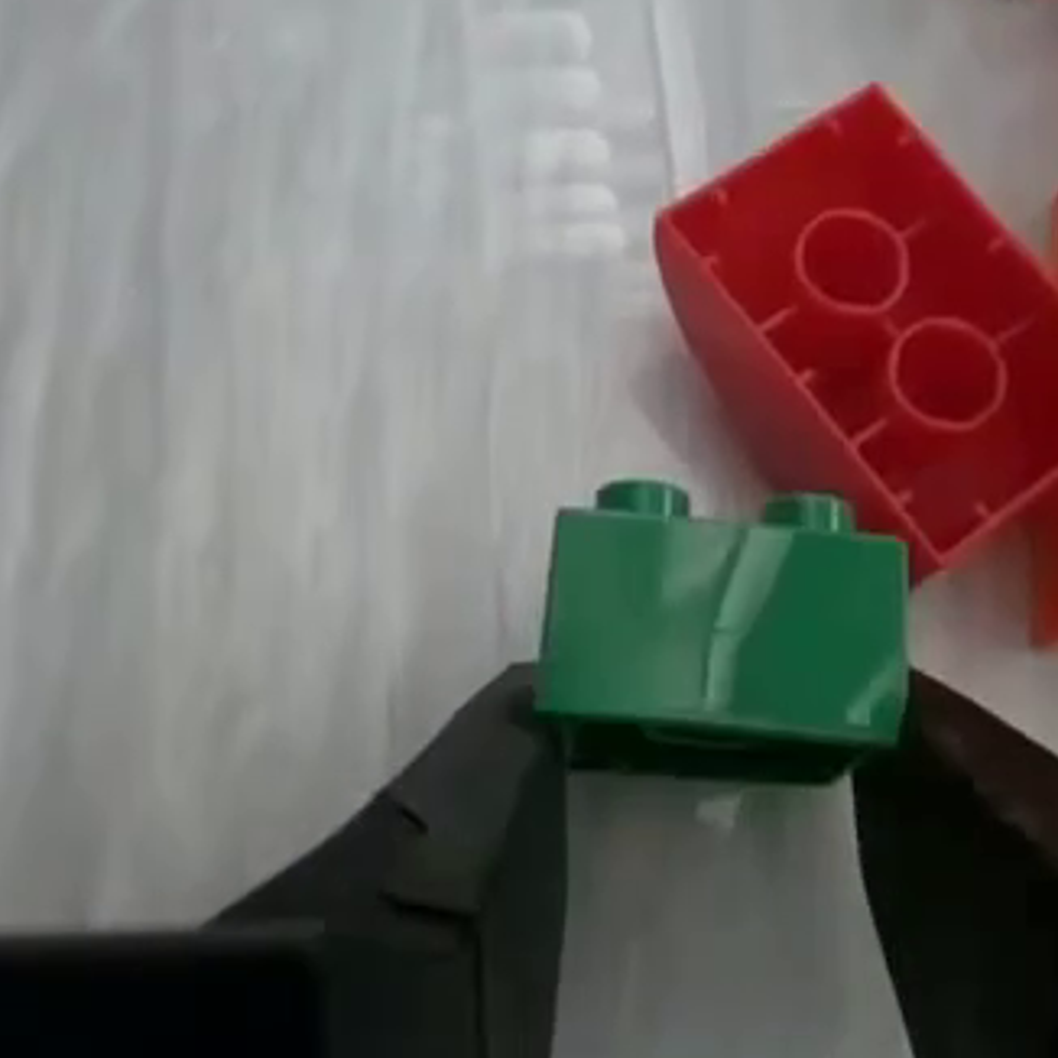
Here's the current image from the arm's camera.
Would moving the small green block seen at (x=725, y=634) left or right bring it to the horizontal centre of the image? left
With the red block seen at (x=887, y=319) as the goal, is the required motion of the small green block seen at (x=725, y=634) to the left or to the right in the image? right
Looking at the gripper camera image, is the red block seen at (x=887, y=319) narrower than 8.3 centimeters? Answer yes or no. yes
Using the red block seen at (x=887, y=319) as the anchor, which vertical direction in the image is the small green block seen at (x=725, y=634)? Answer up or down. down
